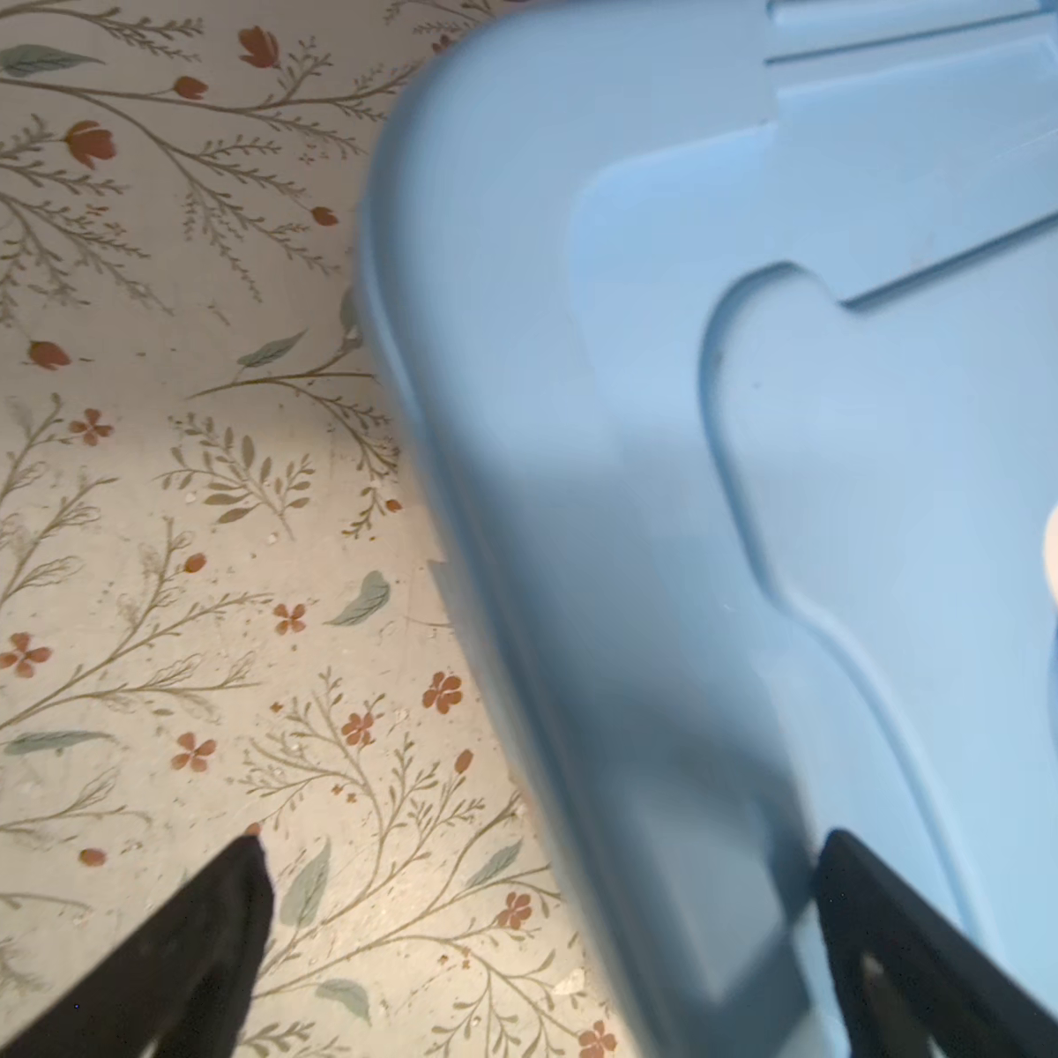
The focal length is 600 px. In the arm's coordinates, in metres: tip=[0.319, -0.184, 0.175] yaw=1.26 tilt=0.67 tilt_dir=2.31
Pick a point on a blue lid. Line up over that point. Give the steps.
Blue lid: pixel (817, 284)
Spot straight below the gripper: (388, 702)
Error right in the image ≈ 0.053 m
Error up in the image ≈ 0.096 m
Image right, in the arm's axes = (cos(yaw), sin(yaw)) = (cos(1.26), sin(1.26)) = (0.306, 0.952)
Image up, in the arm's axes = (-sin(yaw), cos(yaw)) = (-0.952, 0.306)
Move = error right × image right + error up × image up = 0.053 × (0.306, 0.952) + 0.096 × (-0.952, 0.306) = (-0.075, 0.080) m
New position = tip + move = (0.319, -0.184) + (-0.075, 0.080) = (0.244, -0.104) m
Length of the move = √((-0.075)² + 0.080²) = 0.110 m
Lined up to begin with (within 0.02 m)? 0.110 ≥ 0.02, so no
